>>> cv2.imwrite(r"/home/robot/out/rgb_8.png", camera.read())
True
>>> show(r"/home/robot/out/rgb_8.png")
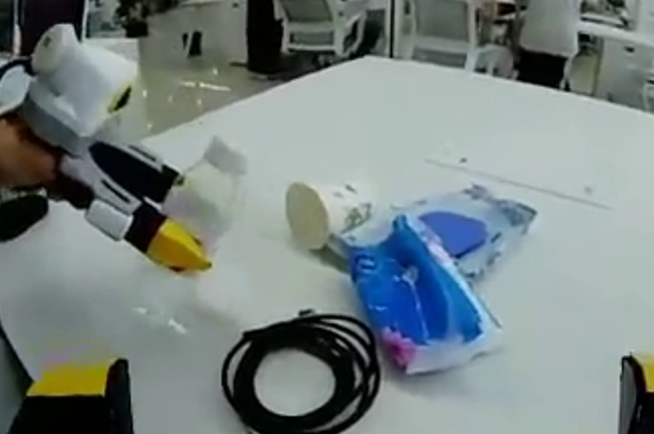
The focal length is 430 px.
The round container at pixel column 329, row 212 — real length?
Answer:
9.0 centimetres
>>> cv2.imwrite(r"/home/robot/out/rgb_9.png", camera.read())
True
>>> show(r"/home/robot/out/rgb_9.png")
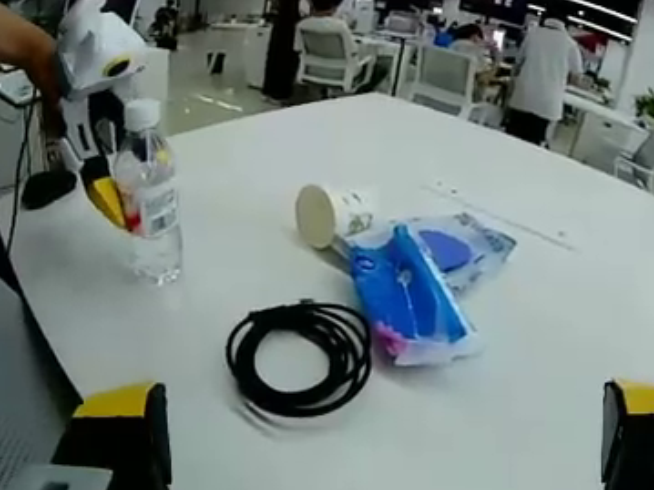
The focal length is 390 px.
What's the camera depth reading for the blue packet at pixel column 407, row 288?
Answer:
35.3 centimetres
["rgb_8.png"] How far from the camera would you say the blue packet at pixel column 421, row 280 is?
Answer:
34.5 centimetres
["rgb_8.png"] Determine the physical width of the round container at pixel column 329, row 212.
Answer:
6.2 centimetres
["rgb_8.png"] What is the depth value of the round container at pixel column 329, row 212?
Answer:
41.0 centimetres
